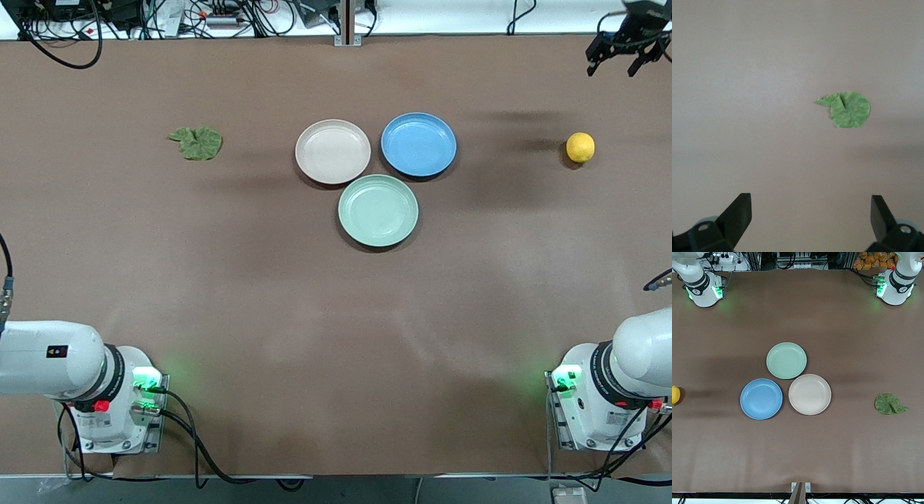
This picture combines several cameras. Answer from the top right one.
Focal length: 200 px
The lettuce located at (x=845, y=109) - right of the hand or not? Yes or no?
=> Yes.
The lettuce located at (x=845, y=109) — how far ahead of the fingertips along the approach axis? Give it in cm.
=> 41.7 cm.
